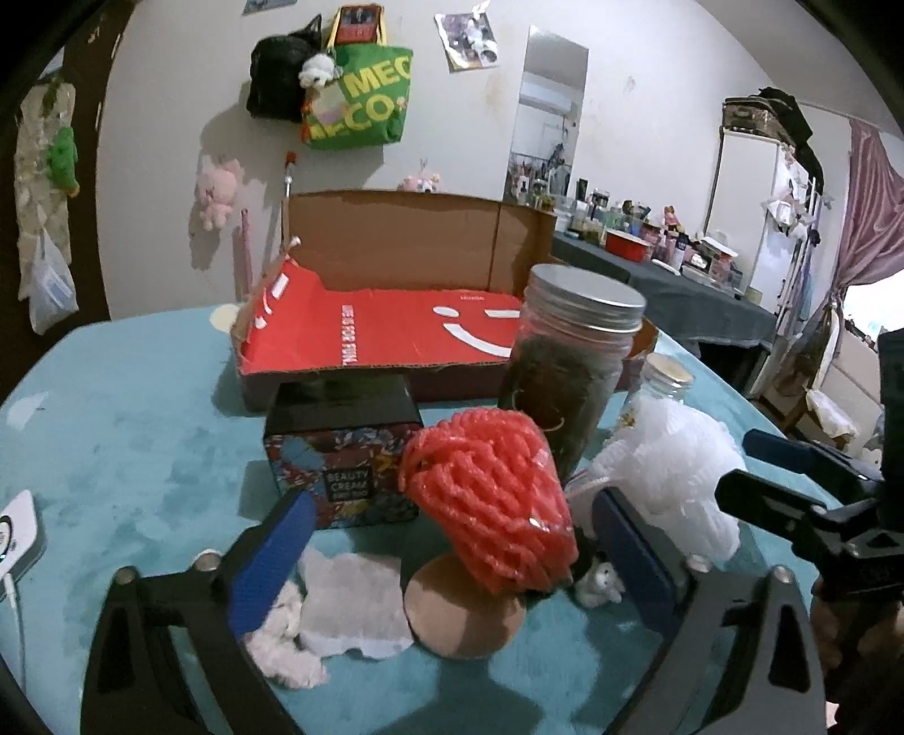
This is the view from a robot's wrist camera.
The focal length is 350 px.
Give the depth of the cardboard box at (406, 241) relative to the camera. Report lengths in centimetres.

41.6

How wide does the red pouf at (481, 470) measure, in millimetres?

46

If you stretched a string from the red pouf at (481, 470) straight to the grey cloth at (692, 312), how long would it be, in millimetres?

1105

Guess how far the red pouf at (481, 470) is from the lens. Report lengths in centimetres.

11.8

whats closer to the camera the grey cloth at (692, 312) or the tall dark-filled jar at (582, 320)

tall dark-filled jar

